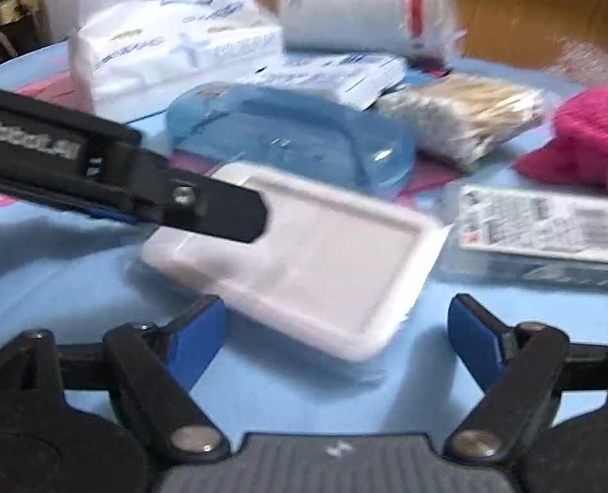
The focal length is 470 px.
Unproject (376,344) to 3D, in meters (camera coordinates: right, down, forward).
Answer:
(0.022, 0.030, 0.142)

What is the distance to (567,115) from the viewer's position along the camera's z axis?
0.680ft

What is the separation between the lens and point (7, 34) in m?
0.57

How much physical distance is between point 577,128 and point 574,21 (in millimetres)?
260

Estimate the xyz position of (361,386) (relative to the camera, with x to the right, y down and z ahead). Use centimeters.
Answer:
(1.8, 4.6, 15.0)

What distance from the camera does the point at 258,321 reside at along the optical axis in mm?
159

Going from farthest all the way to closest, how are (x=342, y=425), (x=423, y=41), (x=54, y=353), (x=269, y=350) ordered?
(x=423, y=41) → (x=269, y=350) → (x=342, y=425) → (x=54, y=353)

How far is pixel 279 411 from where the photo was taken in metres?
0.15

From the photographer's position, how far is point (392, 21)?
35.1 cm

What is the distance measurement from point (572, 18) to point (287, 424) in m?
0.44

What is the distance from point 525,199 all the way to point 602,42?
29.6cm

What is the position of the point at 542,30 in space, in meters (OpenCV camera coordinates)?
(0.234, -0.207, 0.385)

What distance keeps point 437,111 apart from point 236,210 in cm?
12.6

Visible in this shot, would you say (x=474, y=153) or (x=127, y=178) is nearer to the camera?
(x=127, y=178)

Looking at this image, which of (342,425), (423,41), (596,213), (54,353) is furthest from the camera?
(423,41)

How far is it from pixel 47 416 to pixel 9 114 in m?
0.08

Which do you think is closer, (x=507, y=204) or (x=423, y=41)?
(x=507, y=204)

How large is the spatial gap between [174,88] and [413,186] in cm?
18.8

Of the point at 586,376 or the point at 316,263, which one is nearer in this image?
the point at 586,376

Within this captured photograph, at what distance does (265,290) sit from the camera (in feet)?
0.54

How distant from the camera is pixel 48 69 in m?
0.43

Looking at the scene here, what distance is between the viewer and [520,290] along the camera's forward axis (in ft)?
0.57

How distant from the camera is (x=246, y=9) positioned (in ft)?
1.09
